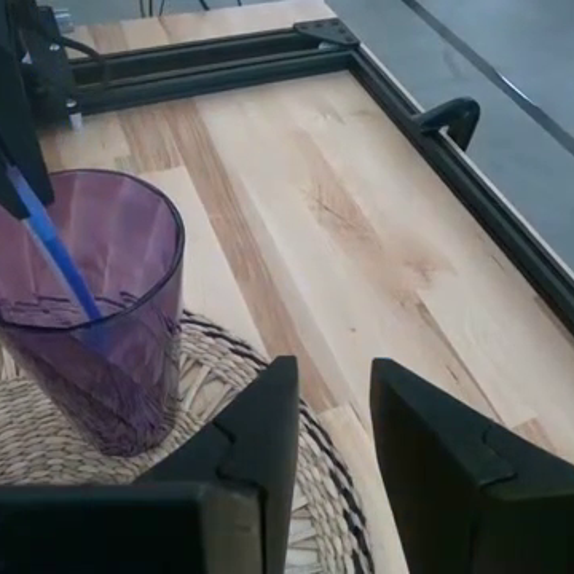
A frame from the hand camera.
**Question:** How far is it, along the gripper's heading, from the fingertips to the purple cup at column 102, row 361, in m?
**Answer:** 0.084

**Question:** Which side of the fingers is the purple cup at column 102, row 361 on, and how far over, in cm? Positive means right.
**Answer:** -8.3

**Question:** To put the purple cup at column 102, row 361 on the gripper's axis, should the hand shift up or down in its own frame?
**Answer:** down

